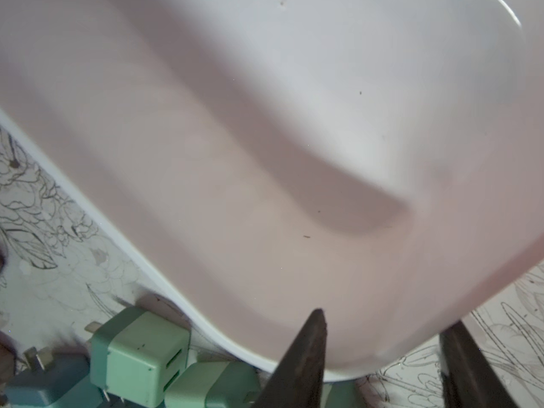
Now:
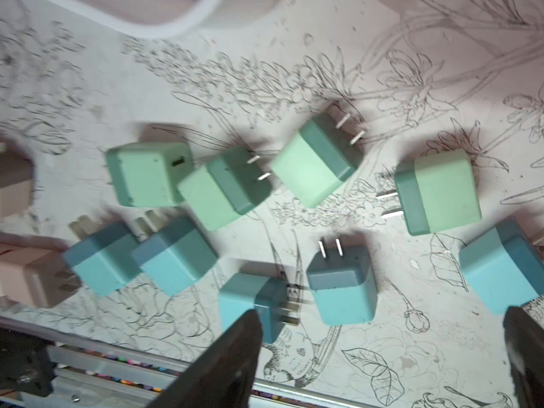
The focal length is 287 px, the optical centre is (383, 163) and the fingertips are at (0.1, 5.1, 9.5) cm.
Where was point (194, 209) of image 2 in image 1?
out of view
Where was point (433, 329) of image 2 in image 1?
out of view
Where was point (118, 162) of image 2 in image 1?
[106, 353]
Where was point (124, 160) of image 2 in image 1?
[113, 352]
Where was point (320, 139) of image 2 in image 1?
out of view
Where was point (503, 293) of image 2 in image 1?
out of view
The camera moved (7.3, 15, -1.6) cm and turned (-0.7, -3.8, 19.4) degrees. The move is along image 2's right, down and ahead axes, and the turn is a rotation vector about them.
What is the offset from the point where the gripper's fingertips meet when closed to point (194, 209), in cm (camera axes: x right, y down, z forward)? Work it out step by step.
Same point in image 1: out of view, so can't triangulate
Depth by eye ≈ 20.0 cm
Right of the camera ≈ -13.2 cm
Down from the camera ≈ 3.0 cm
Offset = (right, down, depth) - fingertips = (-13.2, 3.0, 20.0) - (0.1, 5.1, 9.5) = (-13.3, -2.1, 10.5) cm
Would the fingertips close on that exact spot? no
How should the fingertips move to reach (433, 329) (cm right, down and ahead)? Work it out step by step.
Same point in image 1: out of view, so can't triangulate
Depth by eye ≈ 22.9 cm
Right of the camera ≈ 4.0 cm
Down from the camera ≈ 12.3 cm
Offset = (right, down, depth) - fingertips = (4.0, 12.3, 22.9) - (0.1, 5.1, 9.5) = (3.9, 7.2, 13.4) cm
Would the fingertips close on that exact spot? no
